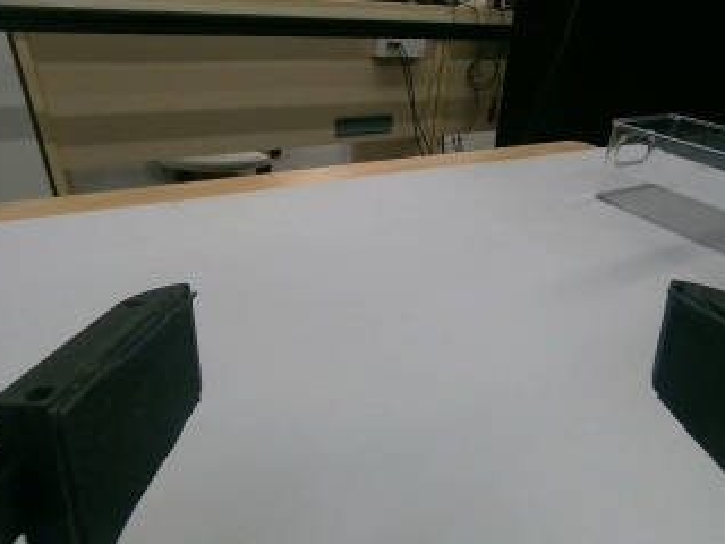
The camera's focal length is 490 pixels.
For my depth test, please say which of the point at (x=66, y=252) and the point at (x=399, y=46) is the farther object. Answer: point at (x=399, y=46)
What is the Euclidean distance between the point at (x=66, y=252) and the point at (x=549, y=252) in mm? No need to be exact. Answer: 336
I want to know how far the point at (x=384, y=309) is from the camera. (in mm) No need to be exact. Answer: 288
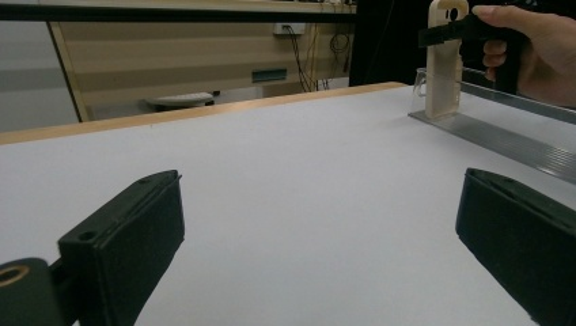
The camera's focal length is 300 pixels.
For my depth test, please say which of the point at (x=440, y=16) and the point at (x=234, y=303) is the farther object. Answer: point at (x=440, y=16)
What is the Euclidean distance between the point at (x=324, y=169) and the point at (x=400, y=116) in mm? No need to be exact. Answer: 228
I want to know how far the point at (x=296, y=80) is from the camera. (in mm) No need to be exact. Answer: 1709
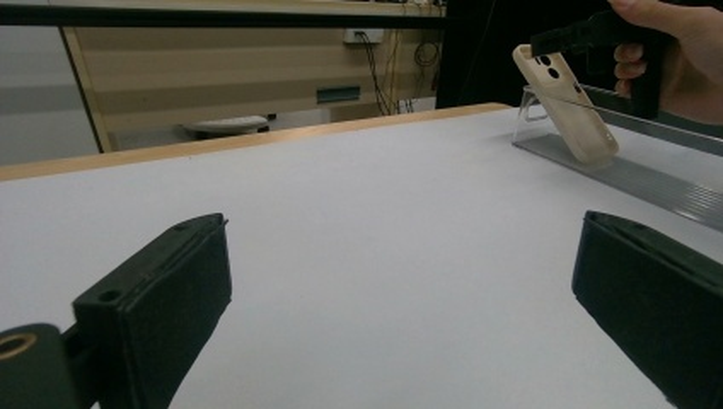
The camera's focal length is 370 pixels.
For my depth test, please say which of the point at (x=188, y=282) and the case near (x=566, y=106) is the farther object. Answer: case near (x=566, y=106)
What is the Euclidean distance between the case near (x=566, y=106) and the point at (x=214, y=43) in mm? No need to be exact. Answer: 1208
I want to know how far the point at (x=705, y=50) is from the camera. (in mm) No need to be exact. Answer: 310
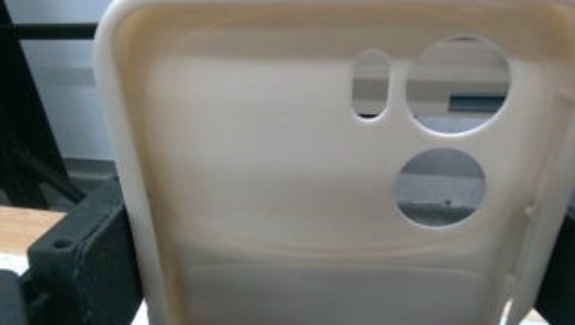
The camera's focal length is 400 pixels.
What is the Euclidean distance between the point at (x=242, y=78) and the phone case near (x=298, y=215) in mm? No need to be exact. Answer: 28
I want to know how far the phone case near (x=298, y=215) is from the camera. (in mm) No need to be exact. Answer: 76
